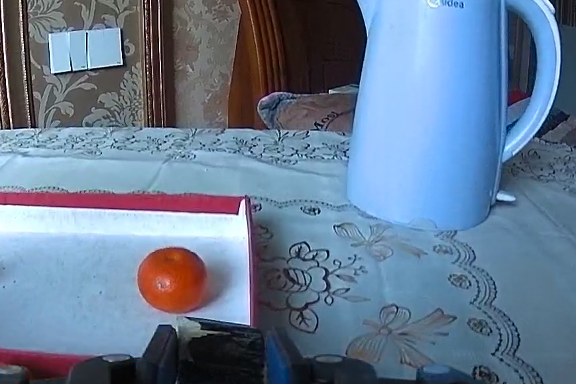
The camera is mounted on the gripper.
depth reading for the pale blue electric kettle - 399 millimetres
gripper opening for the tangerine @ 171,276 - 43 millimetres
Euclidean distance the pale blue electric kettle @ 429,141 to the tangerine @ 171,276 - 256 millimetres
